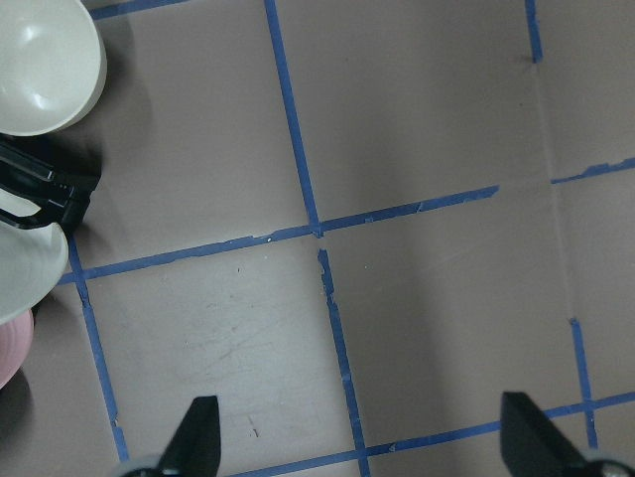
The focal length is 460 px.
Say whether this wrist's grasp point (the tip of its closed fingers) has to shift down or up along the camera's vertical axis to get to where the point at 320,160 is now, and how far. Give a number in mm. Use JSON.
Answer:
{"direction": "up", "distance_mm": 134}

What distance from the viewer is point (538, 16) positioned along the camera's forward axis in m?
0.44

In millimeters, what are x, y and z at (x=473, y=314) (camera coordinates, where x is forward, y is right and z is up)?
(465, 154, -78)

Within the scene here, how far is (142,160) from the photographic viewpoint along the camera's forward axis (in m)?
0.44

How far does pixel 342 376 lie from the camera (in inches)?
18.45

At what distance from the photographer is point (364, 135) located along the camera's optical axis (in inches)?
17.54

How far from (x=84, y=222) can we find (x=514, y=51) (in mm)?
448

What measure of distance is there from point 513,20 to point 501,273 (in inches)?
9.65

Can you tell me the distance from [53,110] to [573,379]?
581 millimetres

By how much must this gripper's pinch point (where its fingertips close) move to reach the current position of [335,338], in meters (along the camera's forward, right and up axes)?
(0.304, 0.002, -0.043)

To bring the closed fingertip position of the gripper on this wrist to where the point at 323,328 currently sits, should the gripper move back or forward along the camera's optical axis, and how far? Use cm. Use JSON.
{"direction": "forward", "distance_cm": 30.3}

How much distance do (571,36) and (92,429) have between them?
616 mm

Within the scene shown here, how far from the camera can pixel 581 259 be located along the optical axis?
461mm

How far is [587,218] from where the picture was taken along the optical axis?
0.46 metres

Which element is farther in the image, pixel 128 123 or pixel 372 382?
pixel 372 382

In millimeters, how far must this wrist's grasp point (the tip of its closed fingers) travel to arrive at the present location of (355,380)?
322

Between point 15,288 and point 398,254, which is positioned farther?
point 398,254

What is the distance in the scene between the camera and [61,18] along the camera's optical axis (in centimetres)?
41.8

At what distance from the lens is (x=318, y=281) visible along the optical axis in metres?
0.46

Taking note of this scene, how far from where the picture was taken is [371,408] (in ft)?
1.55

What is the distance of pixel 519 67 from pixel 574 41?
5.9 cm

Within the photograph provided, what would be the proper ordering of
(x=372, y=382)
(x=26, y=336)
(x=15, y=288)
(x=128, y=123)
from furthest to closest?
(x=372, y=382) > (x=128, y=123) > (x=26, y=336) > (x=15, y=288)

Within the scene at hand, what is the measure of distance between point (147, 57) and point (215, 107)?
0.08 m

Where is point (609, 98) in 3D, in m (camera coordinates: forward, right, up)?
(0.447, 0.282, 0.136)

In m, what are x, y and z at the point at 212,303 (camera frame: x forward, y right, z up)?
(0.458, -0.109, -0.066)

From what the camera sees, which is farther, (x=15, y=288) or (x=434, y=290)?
(x=434, y=290)

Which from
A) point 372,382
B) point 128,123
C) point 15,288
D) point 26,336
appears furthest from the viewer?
point 372,382
